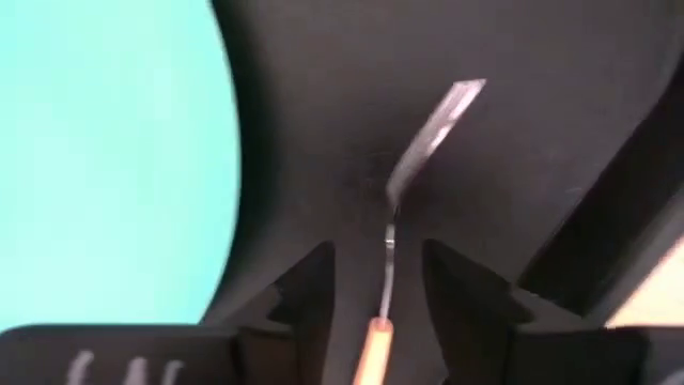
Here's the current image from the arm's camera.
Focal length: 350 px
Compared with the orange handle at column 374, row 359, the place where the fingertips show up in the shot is higher.
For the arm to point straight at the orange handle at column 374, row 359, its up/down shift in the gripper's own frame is 6.3 cm down.
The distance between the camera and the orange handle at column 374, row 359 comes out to 14.9 cm.
